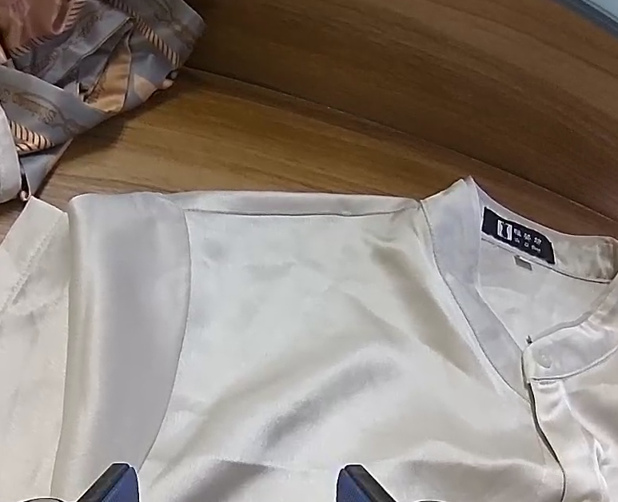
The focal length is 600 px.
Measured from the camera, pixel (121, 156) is 0.297 metres away.
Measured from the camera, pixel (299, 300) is 0.276 metres away.
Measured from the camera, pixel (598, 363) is 0.320 metres away.
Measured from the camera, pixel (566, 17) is 0.309 metres away.
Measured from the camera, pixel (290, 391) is 0.250 metres away.
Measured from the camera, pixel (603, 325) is 0.326 metres away.
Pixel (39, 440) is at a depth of 0.201 metres.
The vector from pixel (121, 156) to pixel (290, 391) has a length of 0.148 metres.
